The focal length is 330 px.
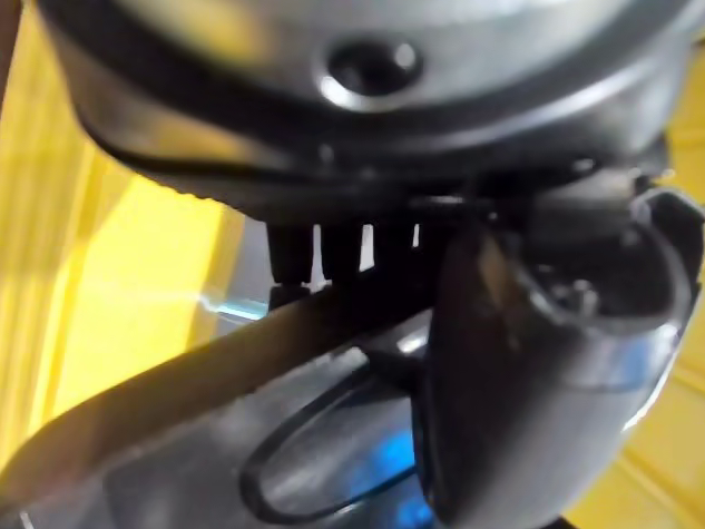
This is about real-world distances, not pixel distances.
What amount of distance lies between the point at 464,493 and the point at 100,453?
0.249ft

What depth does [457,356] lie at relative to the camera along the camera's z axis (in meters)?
0.061

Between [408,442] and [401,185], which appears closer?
[401,185]

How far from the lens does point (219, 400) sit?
0.235 ft

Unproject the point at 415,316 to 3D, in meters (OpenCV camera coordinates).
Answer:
(0.015, 0.013, 0.077)

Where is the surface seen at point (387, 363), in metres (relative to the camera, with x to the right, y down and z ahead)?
(0.008, 0.024, 0.077)

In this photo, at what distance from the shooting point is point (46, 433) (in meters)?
0.079

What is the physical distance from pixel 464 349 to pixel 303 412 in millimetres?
40

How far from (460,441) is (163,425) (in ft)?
0.202

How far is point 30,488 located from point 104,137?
72mm

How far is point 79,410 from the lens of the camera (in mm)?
103

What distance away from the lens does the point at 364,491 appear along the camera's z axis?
8.3 cm

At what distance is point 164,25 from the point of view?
4.3 centimetres

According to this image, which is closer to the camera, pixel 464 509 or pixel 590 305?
pixel 590 305

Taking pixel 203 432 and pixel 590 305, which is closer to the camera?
pixel 590 305

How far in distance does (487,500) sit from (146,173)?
0.091m

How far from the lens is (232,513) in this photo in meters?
0.074

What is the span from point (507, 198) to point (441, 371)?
36 mm

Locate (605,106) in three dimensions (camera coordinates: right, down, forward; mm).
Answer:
(32, -20, 42)

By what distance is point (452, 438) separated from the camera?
0.218 feet

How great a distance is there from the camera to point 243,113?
47 mm
